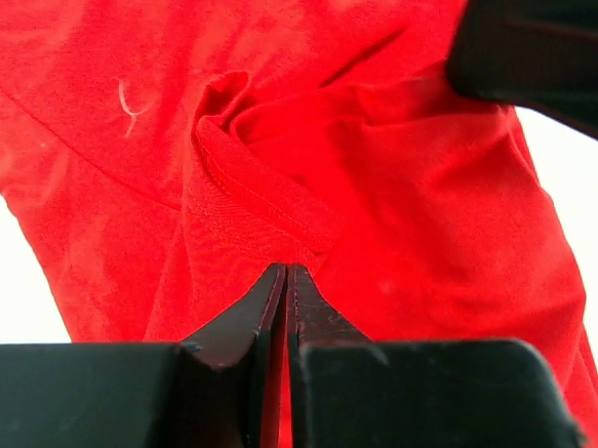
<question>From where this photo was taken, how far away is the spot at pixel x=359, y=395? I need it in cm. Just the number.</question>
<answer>3.1</answer>
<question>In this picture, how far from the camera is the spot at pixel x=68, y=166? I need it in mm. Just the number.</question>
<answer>189</answer>
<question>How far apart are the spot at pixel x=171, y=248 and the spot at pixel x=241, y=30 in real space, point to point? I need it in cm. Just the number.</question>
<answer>10.4</answer>
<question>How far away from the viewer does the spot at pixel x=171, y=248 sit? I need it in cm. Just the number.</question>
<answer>18.2</answer>
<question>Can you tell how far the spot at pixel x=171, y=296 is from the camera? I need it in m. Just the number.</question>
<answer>0.177</answer>
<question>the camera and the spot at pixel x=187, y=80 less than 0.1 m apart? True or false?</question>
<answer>false</answer>
